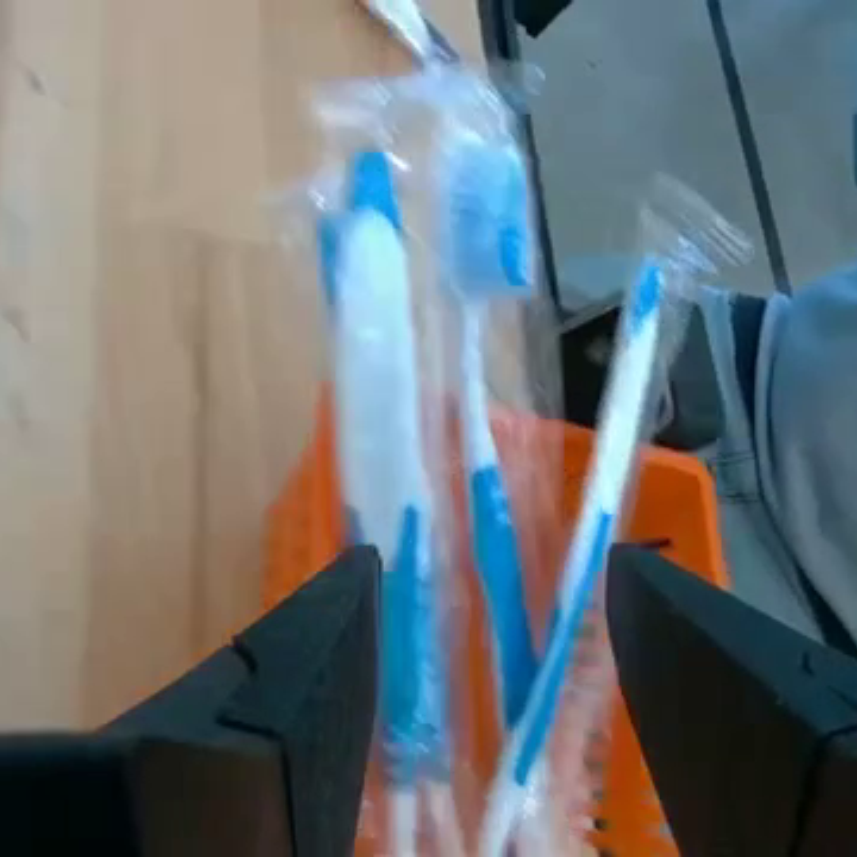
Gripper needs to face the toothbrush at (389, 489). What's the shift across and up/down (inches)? 0.6in to the left / 0.0in up.
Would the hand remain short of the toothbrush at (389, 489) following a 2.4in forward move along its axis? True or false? False.
